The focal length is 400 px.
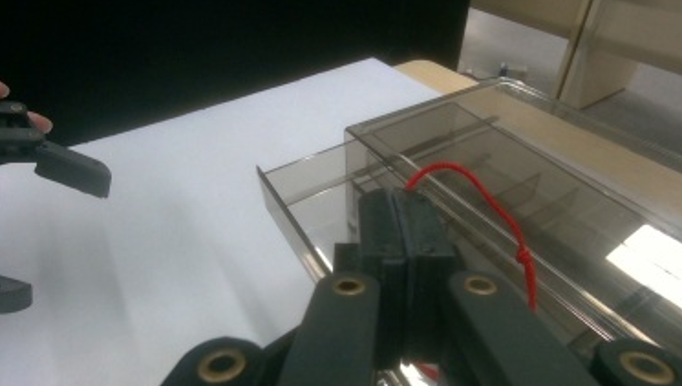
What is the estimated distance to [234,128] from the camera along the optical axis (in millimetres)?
445

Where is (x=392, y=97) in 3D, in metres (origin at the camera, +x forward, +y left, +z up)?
(0.483, -0.063, 0.116)

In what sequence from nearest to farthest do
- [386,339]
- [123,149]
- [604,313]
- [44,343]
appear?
[386,339], [604,313], [44,343], [123,149]

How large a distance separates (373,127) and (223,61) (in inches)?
26.19

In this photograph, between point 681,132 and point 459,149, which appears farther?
point 681,132

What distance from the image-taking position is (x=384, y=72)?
1.773ft

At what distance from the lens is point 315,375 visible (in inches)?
1.98

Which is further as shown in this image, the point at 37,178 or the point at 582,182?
the point at 37,178

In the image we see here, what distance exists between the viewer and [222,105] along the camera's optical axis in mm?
490

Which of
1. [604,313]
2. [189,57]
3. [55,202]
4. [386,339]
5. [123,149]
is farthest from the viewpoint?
[189,57]

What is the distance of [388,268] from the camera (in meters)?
0.08

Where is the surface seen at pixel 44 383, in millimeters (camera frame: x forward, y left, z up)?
(235, 172, -111)

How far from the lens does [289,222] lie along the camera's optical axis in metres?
0.19

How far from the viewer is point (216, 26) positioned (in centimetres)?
76.5

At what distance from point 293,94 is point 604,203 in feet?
1.26

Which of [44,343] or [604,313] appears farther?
[44,343]

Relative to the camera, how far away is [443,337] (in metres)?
0.08

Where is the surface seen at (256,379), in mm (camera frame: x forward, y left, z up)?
(53, 11, -25)

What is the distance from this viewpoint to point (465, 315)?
0.06 metres

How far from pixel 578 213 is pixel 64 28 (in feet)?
2.45

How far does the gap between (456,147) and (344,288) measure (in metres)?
0.21

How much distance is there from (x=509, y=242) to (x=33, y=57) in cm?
74.5

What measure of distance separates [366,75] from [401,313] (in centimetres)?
48.8
